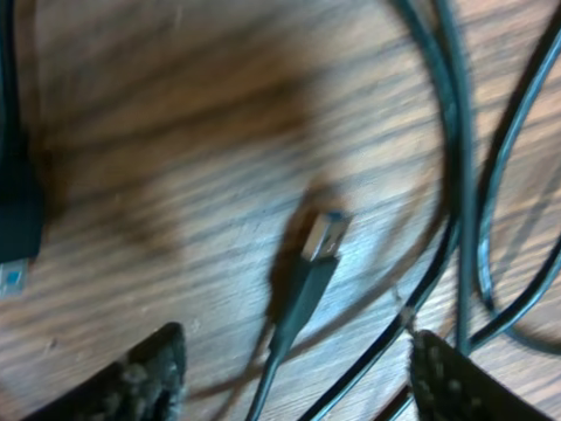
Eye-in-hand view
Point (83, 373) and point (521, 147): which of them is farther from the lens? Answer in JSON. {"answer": "point (83, 373)"}
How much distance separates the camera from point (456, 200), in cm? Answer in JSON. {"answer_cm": 11.2}
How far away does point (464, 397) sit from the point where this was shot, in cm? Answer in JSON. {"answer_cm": 6.4}
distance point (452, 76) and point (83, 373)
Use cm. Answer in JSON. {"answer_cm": 14.3}
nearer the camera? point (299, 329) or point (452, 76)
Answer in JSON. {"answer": "point (452, 76)"}
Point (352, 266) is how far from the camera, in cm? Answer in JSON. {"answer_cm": 11.9}
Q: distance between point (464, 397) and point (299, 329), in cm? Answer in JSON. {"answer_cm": 5.9}
